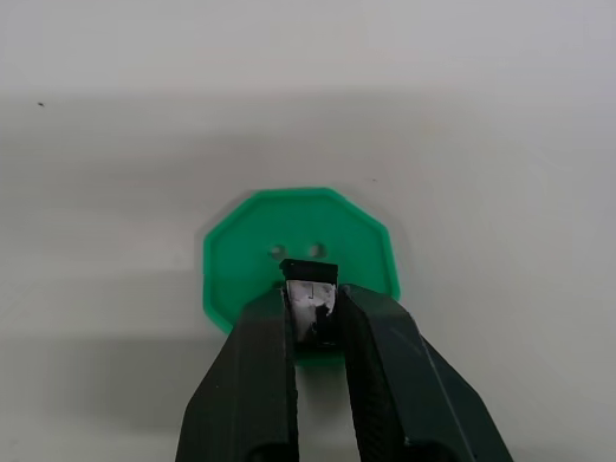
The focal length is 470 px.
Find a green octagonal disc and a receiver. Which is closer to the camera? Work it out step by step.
Green octagonal disc: at (246, 256), depth ≈ 12.0 cm
Receiver: at (310, 300), depth ≈ 10.0 cm
Compare the depths: 10.0 < 12.0
Answer: receiver
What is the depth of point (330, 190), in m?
0.131
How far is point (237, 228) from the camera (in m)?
0.125
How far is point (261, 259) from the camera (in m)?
0.120
